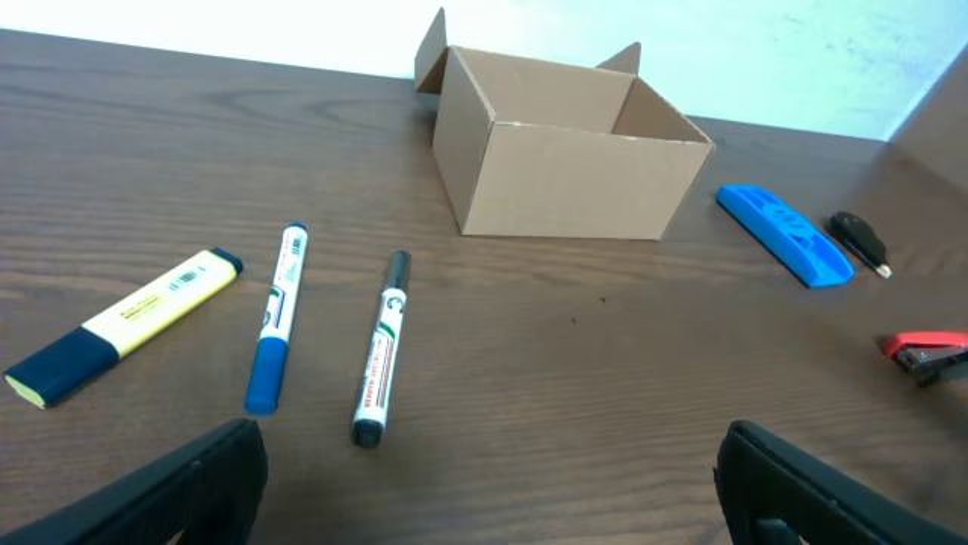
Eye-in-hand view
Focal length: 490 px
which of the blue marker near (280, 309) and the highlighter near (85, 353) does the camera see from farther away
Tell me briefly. It's the blue marker.
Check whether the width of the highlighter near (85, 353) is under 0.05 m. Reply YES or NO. YES.
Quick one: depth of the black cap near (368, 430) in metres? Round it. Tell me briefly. Depth: 0.24 m.
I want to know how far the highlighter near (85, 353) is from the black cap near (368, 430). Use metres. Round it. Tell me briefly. ~0.14 m
